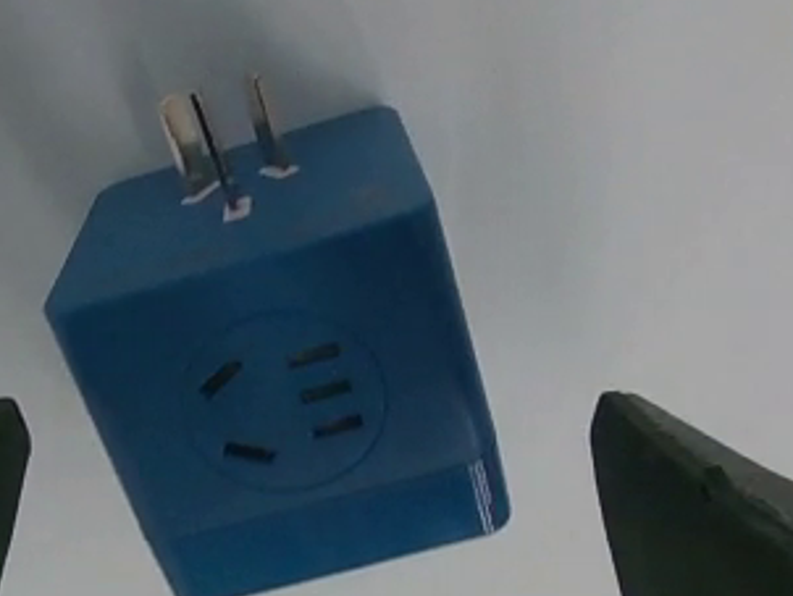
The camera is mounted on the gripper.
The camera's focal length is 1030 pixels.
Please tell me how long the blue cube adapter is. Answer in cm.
9
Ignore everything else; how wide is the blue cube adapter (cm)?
6
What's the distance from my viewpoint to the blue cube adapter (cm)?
15
